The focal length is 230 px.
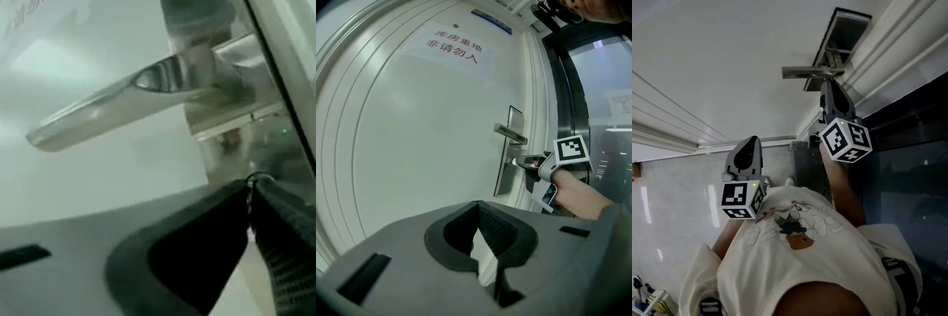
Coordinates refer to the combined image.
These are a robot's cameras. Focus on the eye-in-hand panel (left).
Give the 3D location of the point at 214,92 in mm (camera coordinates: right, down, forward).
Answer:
(34, -40, 138)

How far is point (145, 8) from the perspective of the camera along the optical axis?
7.28 inches

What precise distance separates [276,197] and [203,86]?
0.061 meters

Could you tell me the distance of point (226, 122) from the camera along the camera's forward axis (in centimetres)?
14.0

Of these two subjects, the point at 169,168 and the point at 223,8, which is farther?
the point at 169,168

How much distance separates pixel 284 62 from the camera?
115 millimetres

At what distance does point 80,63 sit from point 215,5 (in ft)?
0.528

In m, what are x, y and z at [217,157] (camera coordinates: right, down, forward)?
(0.037, 0.001, 0.149)

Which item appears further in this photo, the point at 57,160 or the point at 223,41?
the point at 57,160

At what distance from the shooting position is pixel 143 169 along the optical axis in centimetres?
19.6

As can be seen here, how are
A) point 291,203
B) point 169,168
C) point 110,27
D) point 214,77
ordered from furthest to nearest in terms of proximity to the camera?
point 110,27
point 169,168
point 214,77
point 291,203

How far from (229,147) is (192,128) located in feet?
0.093

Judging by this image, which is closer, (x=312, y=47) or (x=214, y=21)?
(x=312, y=47)

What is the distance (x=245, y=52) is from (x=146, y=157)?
112 millimetres

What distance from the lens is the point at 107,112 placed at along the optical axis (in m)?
0.125

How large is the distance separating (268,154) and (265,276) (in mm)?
83

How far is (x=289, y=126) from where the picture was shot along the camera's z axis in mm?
116

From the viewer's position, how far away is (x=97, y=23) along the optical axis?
225mm

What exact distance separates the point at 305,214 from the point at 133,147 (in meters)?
0.150

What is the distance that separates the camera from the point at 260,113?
12.6cm

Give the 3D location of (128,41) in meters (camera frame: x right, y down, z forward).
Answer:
(-0.032, -0.102, 0.198)

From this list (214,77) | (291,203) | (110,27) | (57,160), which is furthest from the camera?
(57,160)

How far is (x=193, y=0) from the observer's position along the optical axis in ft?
0.488
